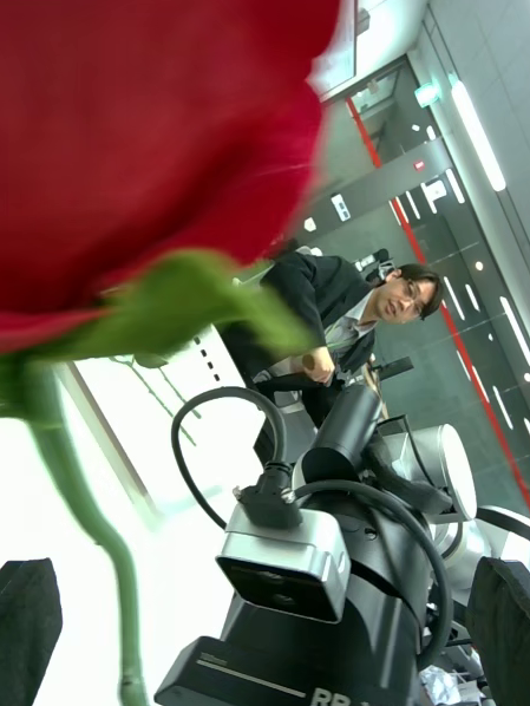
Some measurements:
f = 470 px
The estimated depth of the spot at [326, 202] from the camera is 4.61 m.
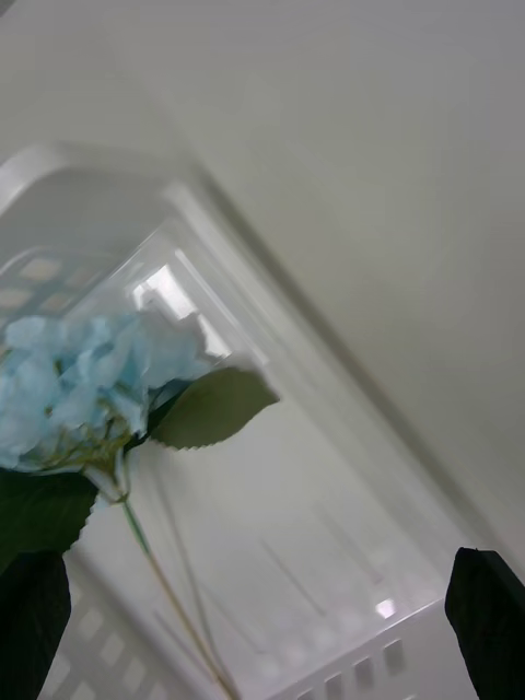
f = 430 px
The estimated depth of the spot at [409, 417] from the camera is 0.29 m.
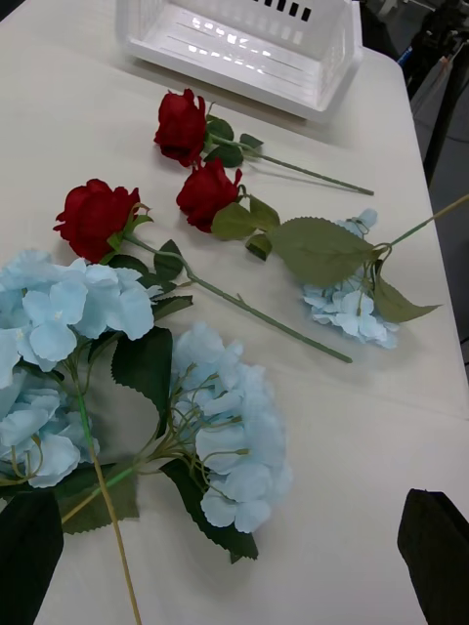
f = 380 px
The estimated depth of the spot at [73, 233] from the camera is 0.36 m.
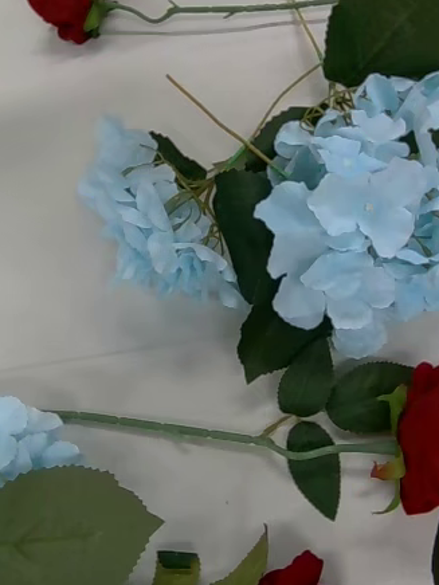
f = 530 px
The estimated depth of the spot at [243, 152] from the camera is 0.41 m.
